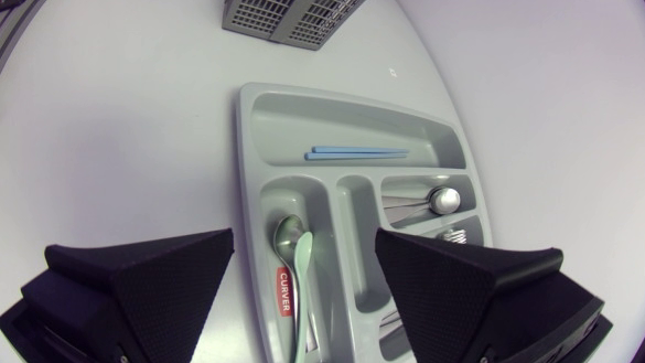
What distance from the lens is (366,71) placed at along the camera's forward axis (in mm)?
382

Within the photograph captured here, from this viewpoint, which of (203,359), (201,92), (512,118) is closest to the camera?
(203,359)

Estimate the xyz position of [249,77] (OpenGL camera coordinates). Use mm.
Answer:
(-78, 113, -248)

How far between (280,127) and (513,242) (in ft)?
1.933

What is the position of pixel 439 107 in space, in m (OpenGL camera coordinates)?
(0.271, 0.166, -0.516)

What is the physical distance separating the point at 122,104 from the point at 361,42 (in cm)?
40.2

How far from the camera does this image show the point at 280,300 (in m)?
0.194

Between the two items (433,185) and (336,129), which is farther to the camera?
(433,185)

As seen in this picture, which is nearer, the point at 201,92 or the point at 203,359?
the point at 203,359

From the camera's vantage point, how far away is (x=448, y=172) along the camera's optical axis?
1.035ft

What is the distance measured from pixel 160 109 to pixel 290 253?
0.171 m

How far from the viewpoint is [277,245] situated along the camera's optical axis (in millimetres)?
199

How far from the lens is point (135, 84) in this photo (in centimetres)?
17.2

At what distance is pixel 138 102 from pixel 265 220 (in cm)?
15.9

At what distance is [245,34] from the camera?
26.4 centimetres

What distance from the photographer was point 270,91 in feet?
0.703

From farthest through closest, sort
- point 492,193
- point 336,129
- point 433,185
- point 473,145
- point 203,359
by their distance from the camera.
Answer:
1. point 473,145
2. point 492,193
3. point 433,185
4. point 336,129
5. point 203,359

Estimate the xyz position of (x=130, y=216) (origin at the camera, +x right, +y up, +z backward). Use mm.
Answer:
(-144, -29, -148)

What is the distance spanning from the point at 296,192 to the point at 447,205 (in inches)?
10.09

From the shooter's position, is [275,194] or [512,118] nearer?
[275,194]

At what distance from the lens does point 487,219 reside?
507 mm

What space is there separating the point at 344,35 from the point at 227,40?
22.7cm

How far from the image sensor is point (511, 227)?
1.561 ft
